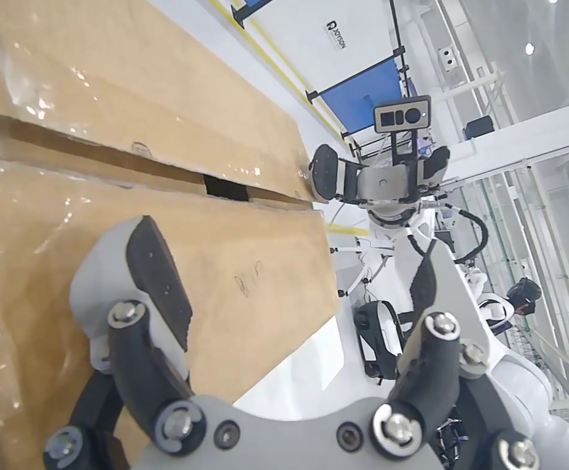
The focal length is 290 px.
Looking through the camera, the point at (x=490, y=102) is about 4734 millimetres away.
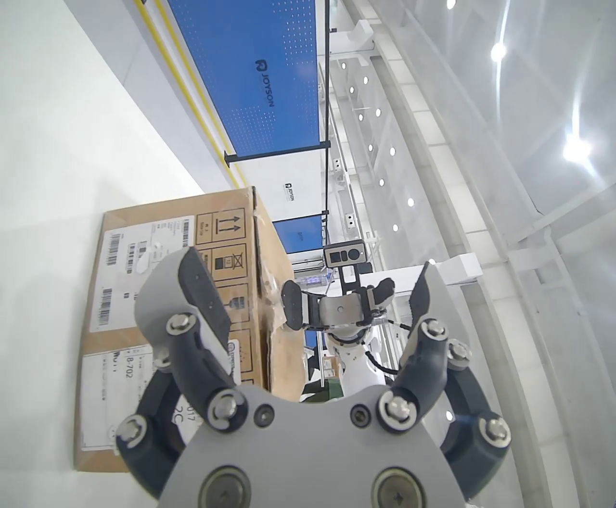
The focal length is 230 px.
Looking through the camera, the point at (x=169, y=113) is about 1509 millimetres away.
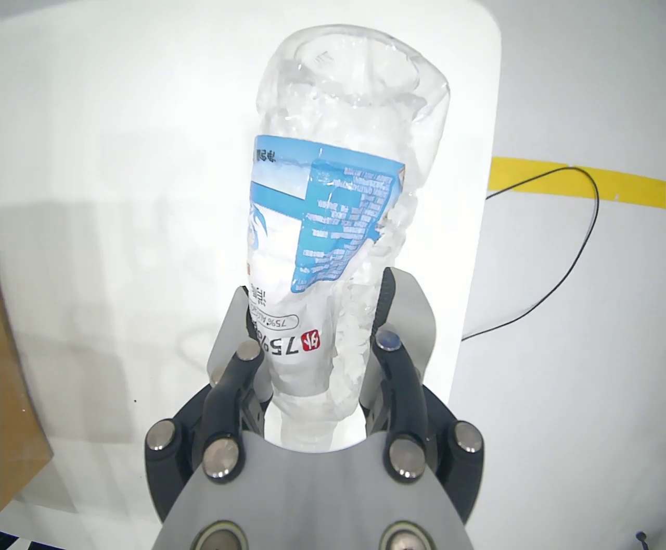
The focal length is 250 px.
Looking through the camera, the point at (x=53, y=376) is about 214 millimetres away.
